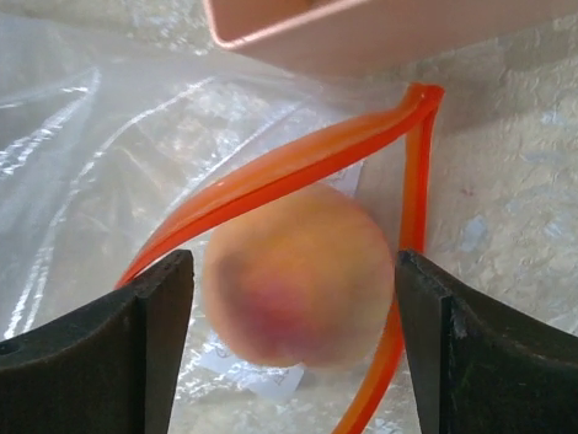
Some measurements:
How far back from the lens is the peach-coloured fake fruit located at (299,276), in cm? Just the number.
16.2
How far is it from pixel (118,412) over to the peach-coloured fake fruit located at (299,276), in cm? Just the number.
8.2
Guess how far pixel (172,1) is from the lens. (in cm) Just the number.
22.7
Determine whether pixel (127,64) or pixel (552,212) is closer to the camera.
pixel (552,212)
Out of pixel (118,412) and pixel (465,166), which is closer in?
pixel (118,412)
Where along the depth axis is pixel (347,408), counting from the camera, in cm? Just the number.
22.3
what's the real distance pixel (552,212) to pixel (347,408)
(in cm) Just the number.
12.4
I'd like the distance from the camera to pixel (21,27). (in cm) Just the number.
26.6
